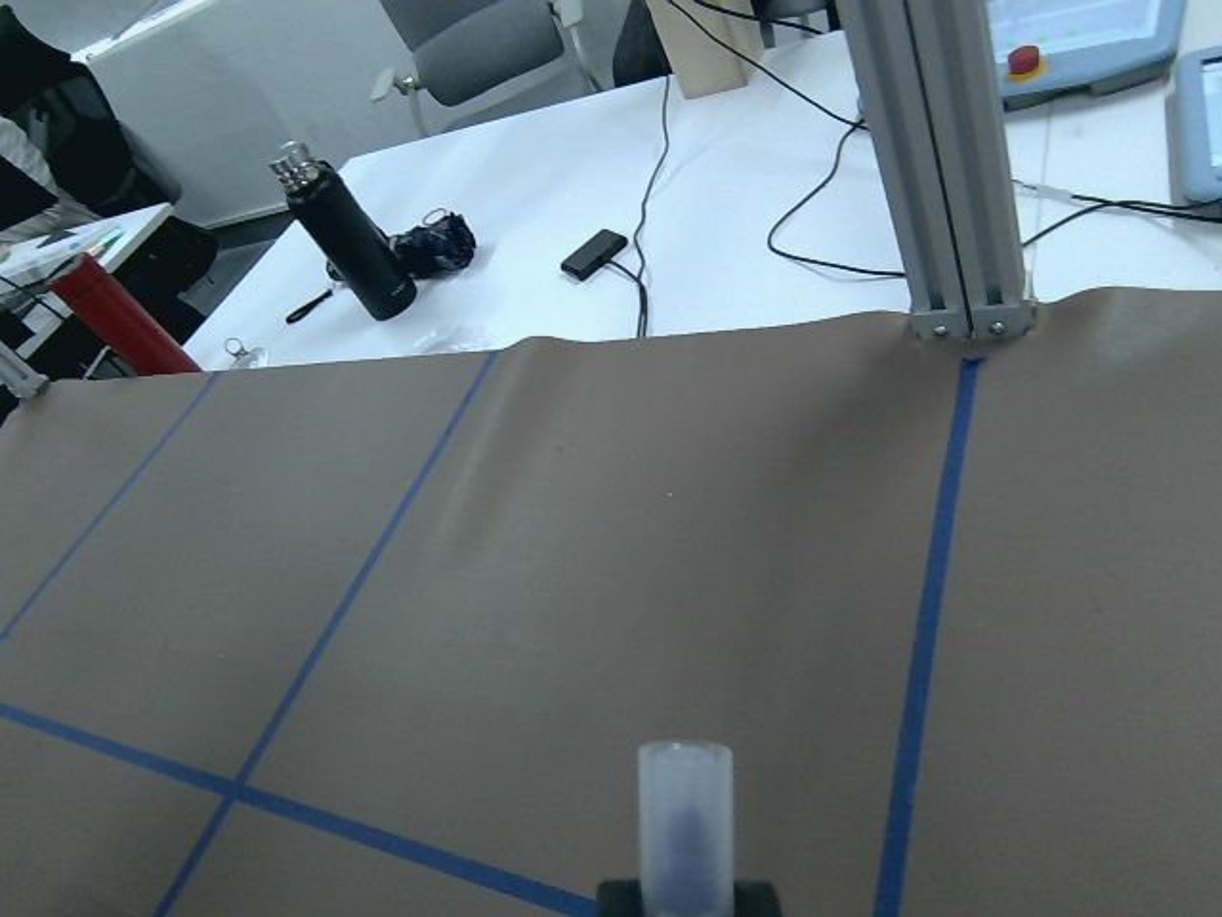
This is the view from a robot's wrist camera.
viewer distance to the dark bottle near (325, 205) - 40.4 inches
